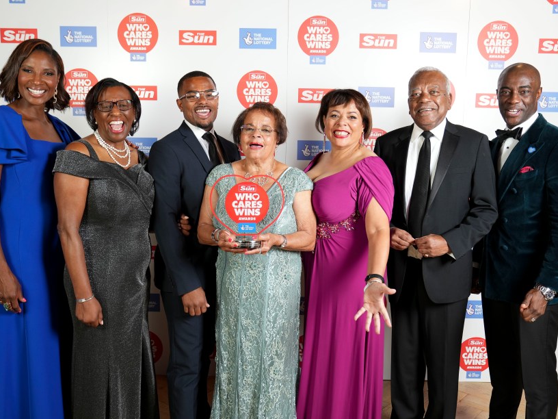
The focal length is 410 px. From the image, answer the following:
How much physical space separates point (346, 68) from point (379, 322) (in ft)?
6.40

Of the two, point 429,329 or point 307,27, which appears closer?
point 429,329

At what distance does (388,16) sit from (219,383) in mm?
2554

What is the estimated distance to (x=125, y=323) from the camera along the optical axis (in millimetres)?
1790

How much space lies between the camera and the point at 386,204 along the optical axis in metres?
1.79

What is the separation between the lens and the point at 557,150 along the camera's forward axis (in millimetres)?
1916

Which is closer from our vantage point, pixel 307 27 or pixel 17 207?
pixel 17 207

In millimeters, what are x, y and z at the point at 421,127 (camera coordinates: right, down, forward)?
(718, -416, 2070)

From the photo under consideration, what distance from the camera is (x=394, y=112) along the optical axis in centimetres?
293

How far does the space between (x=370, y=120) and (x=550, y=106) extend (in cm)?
173

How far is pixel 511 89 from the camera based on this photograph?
2018mm

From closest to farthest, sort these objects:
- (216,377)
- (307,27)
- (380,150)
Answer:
(216,377)
(380,150)
(307,27)

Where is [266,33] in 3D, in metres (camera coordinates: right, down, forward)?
(-0.09, -1.22, 2.83)

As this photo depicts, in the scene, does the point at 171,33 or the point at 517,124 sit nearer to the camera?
the point at 517,124

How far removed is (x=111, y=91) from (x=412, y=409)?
2169mm

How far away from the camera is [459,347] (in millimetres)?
2058

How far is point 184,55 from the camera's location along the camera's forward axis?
112 inches

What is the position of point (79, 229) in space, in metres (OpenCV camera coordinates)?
(-0.85, 0.09, 1.71)

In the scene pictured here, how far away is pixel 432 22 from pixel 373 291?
217cm

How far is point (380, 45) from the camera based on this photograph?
286 cm

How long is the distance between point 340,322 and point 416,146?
38.0 inches

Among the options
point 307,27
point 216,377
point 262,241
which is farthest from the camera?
point 307,27

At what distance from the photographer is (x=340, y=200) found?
1.82m
